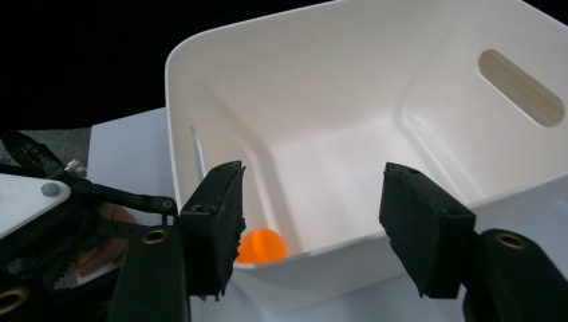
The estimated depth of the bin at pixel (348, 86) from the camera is 298 millimeters.
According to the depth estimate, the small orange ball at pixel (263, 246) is 245 millimeters from the camera.
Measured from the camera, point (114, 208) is 206 millimeters away.
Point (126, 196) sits 191 millimeters from the camera.
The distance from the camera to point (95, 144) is 349 millimeters.
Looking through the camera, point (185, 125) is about 190 millimeters away.
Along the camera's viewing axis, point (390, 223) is 93 millimeters out.
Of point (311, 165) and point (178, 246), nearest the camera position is point (178, 246).
